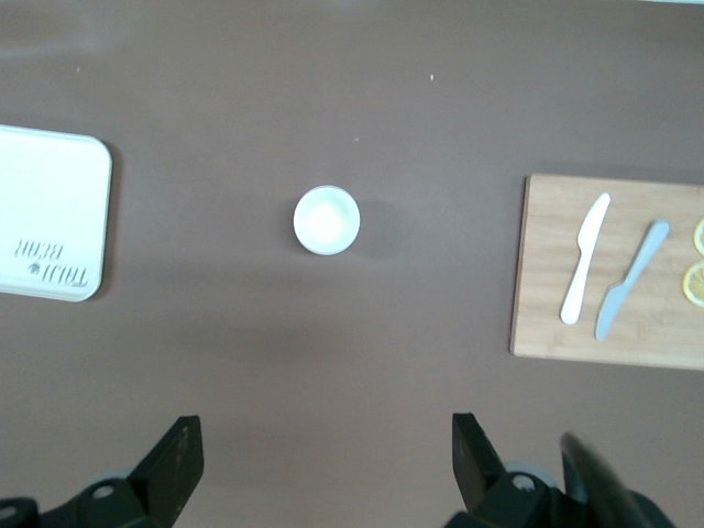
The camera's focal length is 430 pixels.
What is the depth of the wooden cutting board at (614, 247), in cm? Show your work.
True size ~ 23.7 cm
Edges: (606, 361), (620, 181)
Size in pixels = sqrt((620 - 606)**2 + (361 - 181)**2) = 181 px
Depth = focal length * true size / size in pixels = 430 * 23.7 / 181 = 56.3 cm
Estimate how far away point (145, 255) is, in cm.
57.7
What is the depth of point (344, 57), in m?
0.557
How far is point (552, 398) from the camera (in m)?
0.578
